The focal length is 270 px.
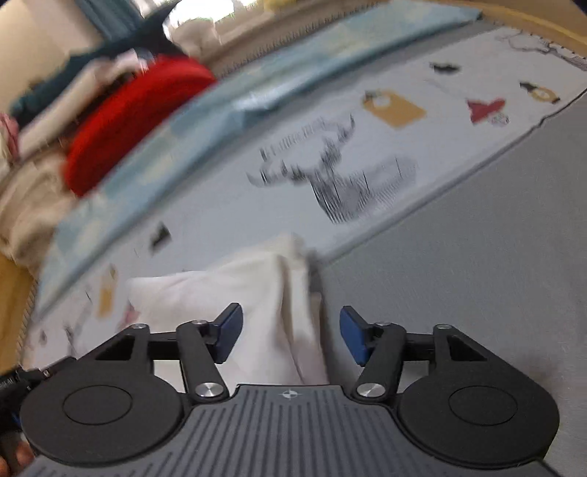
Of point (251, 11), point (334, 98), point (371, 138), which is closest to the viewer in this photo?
point (371, 138)

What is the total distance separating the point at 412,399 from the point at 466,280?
0.18 metres

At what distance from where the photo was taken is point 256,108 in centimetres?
53.0

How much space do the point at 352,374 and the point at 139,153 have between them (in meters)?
0.76

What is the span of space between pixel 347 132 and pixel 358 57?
0.981 feet

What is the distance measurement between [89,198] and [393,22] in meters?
1.08

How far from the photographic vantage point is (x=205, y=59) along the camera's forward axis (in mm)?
974

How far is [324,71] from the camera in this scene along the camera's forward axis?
1.702ft

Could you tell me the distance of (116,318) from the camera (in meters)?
0.40

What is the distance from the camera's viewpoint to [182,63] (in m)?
0.68

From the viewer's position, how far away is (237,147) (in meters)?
0.52

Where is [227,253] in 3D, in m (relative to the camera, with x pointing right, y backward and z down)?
(-0.080, -0.349, 0.011)

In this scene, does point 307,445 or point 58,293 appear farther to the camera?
point 58,293

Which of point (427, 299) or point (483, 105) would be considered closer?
point (427, 299)

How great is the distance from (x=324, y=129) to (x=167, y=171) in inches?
15.05

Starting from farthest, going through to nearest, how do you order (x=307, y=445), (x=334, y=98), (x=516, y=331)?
(x=334, y=98) → (x=516, y=331) → (x=307, y=445)

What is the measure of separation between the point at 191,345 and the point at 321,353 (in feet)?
0.46

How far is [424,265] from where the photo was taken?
0.22 meters

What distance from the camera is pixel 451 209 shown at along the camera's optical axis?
0.762ft

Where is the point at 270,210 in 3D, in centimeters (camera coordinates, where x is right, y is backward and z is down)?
(-2.5, -35.7, -4.6)

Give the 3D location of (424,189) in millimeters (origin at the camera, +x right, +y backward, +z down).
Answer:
(141, -259, -58)

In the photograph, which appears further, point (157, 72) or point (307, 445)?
point (157, 72)

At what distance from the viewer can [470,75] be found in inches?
12.74
